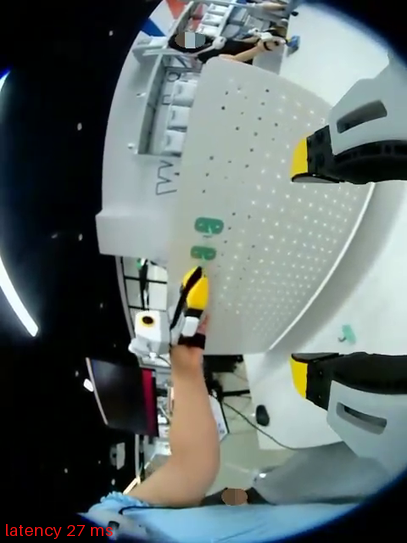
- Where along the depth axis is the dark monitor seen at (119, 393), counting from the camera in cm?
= 64.6
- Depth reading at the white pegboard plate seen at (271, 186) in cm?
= 24.1
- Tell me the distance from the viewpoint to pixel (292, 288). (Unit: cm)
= 38.6
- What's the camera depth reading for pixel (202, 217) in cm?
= 26.7
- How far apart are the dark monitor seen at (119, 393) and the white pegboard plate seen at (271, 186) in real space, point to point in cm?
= 100.8
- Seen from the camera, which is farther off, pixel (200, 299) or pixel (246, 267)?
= pixel (246, 267)
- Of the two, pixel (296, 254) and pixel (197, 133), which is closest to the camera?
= pixel (197, 133)
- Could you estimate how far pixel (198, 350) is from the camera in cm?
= 32.4
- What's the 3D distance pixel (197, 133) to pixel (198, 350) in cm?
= 36.4
